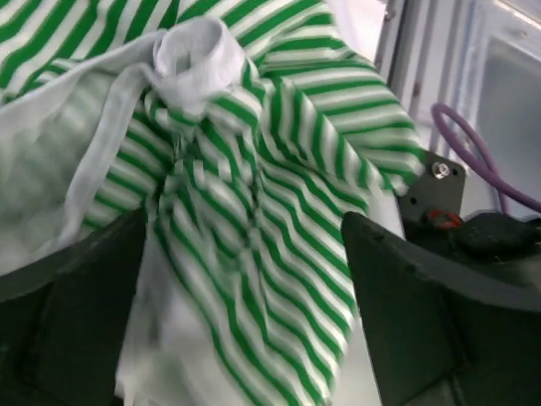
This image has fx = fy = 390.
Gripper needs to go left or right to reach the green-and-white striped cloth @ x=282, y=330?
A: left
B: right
B
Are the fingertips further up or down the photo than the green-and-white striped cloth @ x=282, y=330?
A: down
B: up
B
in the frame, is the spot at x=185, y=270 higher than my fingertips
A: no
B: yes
A
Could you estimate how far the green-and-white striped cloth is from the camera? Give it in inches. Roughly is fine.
6 inches
